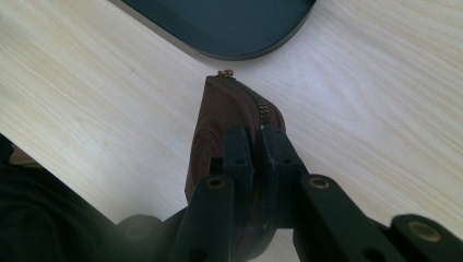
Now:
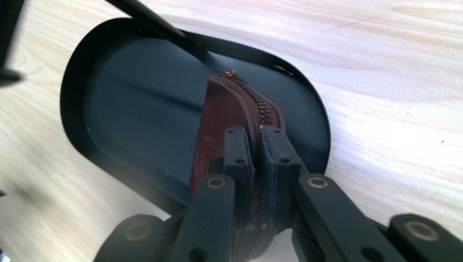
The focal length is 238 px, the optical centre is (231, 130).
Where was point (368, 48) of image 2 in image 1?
out of view
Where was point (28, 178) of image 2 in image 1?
out of view
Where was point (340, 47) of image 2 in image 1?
out of view
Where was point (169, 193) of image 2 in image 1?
[154, 19]
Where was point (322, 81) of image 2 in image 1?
out of view
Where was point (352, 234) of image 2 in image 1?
on the gripper
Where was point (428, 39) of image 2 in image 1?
out of view
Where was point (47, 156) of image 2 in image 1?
out of view
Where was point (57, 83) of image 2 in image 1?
out of view
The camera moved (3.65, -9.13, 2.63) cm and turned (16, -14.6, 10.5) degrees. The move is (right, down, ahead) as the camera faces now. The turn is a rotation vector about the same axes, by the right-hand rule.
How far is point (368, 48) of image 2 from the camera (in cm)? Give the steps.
Same point in image 1: out of view, so can't triangulate
Depth ≈ 18.1 cm
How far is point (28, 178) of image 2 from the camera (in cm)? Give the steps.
Same point in image 1: out of view, so can't triangulate
Depth ≈ 32.5 cm
